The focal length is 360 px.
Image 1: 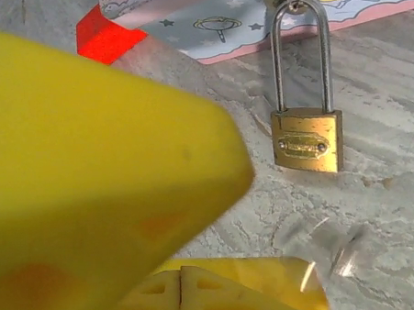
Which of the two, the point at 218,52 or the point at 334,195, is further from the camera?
the point at 218,52

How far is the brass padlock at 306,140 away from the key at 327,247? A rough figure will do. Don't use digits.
forty-eight millimetres

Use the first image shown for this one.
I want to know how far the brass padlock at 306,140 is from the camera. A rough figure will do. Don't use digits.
one hundred fifty-seven millimetres

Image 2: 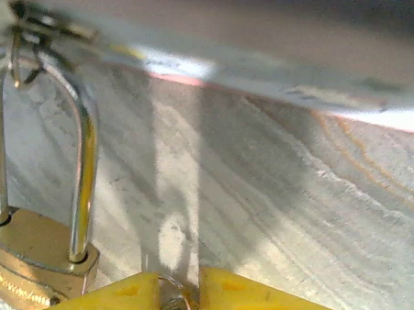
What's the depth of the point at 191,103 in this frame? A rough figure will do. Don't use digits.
ninety-four millimetres

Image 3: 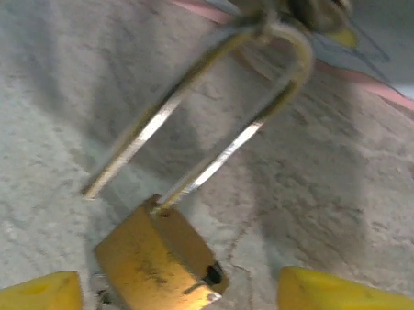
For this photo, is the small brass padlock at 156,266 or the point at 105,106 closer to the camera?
the small brass padlock at 156,266

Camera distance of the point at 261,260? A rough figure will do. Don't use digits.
one hundred millimetres

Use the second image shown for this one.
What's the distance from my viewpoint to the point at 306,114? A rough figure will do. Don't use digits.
ninety-two millimetres

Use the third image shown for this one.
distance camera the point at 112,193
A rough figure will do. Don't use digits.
one hundred eight millimetres

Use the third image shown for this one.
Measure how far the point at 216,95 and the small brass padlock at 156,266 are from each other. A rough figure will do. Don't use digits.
forty-nine millimetres

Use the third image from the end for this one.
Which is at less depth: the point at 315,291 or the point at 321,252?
the point at 315,291

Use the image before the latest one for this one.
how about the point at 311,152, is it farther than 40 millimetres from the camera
yep

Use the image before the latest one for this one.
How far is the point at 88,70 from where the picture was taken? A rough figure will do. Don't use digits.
ninety-six millimetres

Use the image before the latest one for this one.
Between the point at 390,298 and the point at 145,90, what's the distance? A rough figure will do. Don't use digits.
eighty-two millimetres

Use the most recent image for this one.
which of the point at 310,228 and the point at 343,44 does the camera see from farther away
the point at 310,228

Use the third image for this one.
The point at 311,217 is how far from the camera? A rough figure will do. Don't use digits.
ninety-seven millimetres

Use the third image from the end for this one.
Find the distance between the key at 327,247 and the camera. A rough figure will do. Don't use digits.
one hundred sixty-two millimetres

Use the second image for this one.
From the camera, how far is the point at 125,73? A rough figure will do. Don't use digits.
ninety-five millimetres

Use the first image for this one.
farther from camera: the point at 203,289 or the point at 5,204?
the point at 203,289

